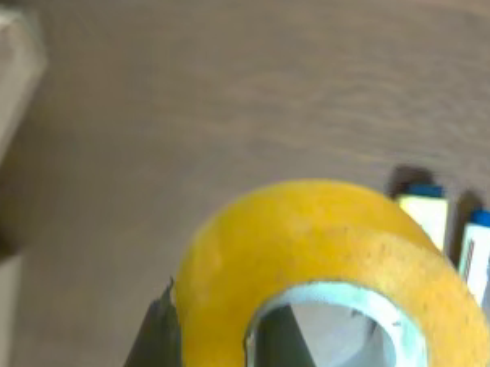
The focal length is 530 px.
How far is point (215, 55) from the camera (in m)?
0.30
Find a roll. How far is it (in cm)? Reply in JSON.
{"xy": [312, 236], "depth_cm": 8.0}
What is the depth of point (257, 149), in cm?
30.3
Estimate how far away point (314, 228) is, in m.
0.08
